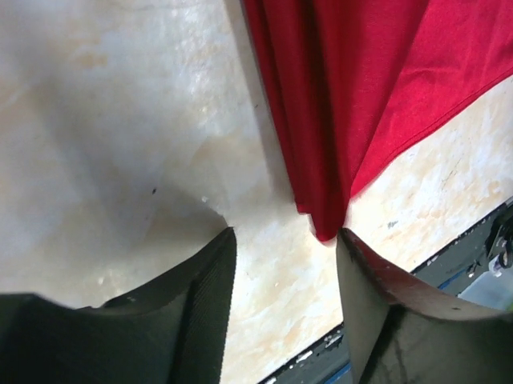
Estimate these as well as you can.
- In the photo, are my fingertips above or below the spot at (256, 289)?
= above
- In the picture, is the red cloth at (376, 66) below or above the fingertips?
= above
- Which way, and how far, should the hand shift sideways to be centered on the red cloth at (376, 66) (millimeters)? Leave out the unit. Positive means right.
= +38
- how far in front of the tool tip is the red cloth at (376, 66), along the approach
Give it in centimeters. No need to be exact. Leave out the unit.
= 6
